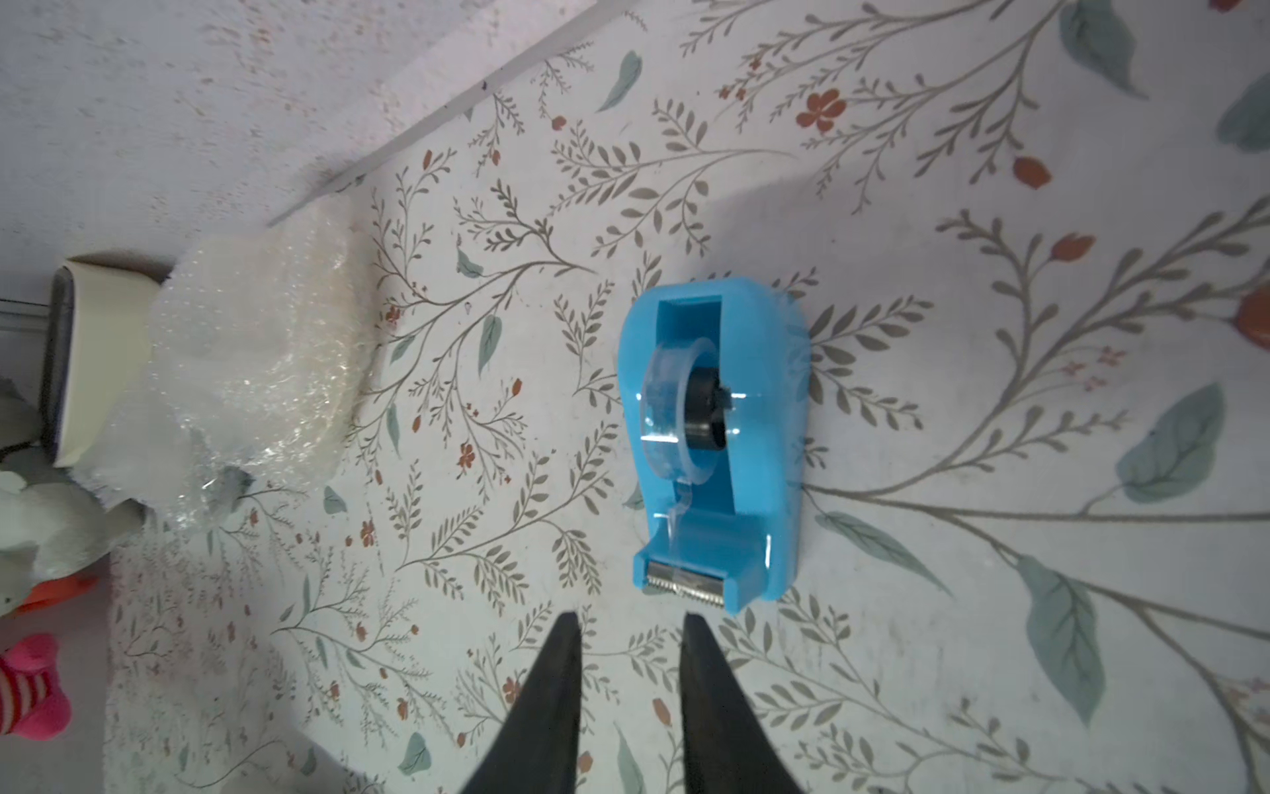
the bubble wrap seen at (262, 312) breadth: 13 centimeters.
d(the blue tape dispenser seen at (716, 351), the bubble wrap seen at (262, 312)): 27 centimeters.
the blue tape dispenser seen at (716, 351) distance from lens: 14 centimeters.
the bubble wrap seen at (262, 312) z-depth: 26 centimeters.
